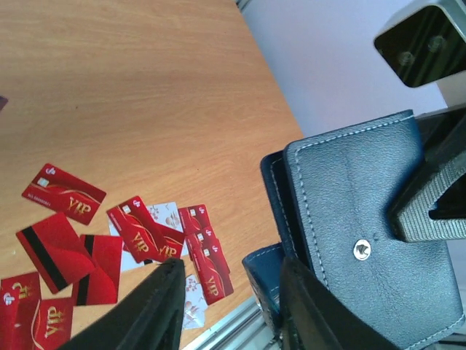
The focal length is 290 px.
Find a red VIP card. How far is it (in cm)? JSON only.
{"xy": [51, 242], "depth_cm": 34.3}
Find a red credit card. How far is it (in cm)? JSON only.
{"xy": [54, 189], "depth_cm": 36.7}
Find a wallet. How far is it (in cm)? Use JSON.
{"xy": [333, 182], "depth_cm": 11.6}
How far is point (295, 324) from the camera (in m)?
0.081
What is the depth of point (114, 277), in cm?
36.9
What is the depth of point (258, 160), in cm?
61.5
